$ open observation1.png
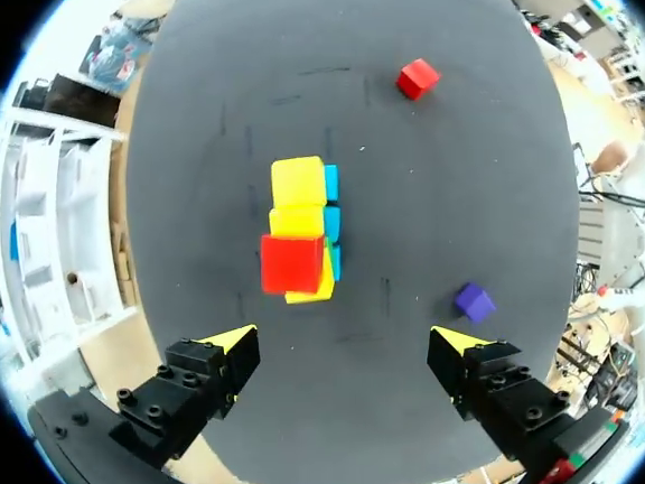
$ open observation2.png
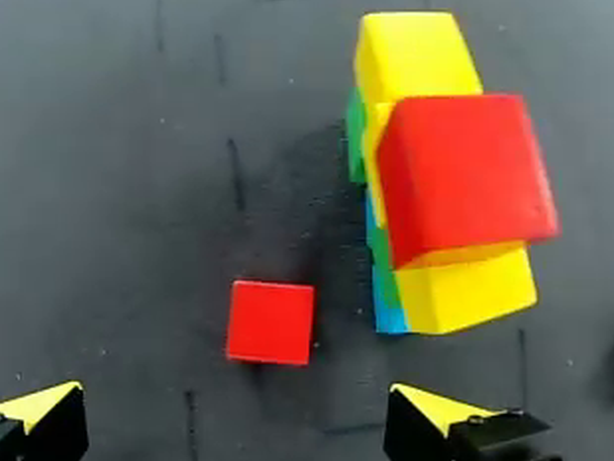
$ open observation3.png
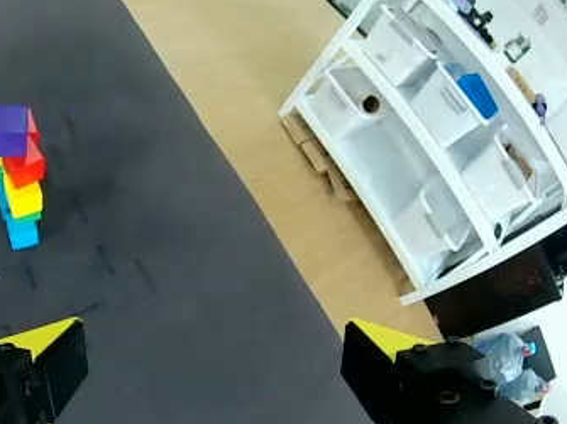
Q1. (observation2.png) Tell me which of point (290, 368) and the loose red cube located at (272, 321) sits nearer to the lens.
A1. The loose red cube located at (272, 321)

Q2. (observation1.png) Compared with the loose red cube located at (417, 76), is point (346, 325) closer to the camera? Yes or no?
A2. No

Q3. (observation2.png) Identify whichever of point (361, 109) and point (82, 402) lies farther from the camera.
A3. Point (361, 109)

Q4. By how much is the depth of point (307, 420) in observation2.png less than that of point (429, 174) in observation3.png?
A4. 161.2 cm

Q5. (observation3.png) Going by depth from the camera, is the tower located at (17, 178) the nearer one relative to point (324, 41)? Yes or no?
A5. Yes

